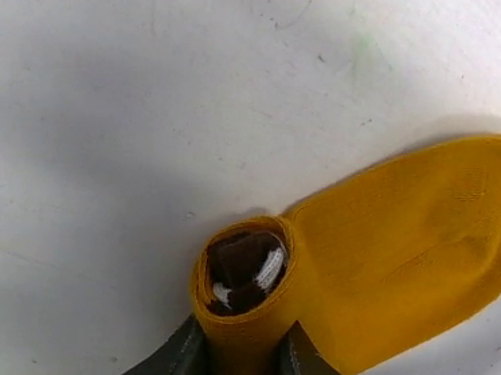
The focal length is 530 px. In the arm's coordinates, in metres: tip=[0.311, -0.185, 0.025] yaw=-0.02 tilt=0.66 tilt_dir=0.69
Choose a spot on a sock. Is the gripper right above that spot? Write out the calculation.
Sock: pixel (392, 254)
Spot straight below the gripper: (245, 326)
Gap right in the picture: about 0.060 m
Gap up in the picture: about 0.006 m
Picture right, in the arm's axes = (cos(yaw), sin(yaw)) = (cos(-0.02), sin(-0.02)) = (1.000, -0.020)
Picture up, in the arm's axes = (-sin(yaw), cos(yaw)) = (0.020, 1.000)
Move = gap right * picture right + gap up * picture up = 0.060 * (1.000, -0.020) + 0.006 * (0.020, 1.000) = (0.060, 0.005) m
Target = tip + move = (0.311, -0.185) + (0.060, 0.005) = (0.371, -0.180) m
Distance to move = sqrt(0.060^2 + 0.005^2) = 0.060 m
Lined up (within 0.02 m)? 0.060 >= 0.02, so no
